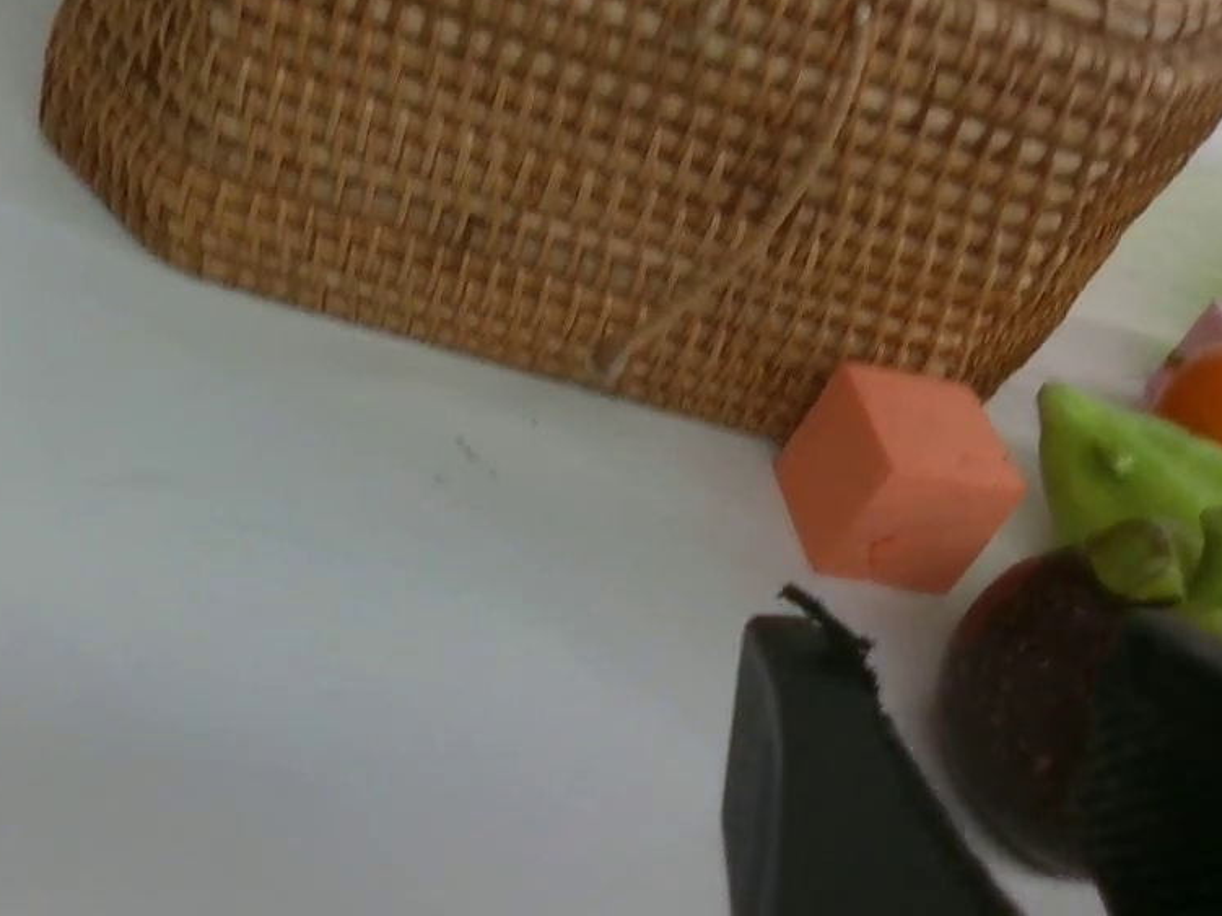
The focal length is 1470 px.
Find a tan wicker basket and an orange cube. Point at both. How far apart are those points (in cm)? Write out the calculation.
Tan wicker basket: pixel (532, 80), depth ≈ 30.1 cm
Orange cube: pixel (902, 482), depth ≈ 31.6 cm
Gap across the image ≈ 11.6 cm
Depth gap = 31.6 − 30.1 = 1.5 cm
Total distance = √(gap across the image² + depth gap²) = √(11.6² + 1.5²) = 11.7 cm
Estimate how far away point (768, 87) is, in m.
0.30
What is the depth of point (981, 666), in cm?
28.9
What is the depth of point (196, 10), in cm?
30.1
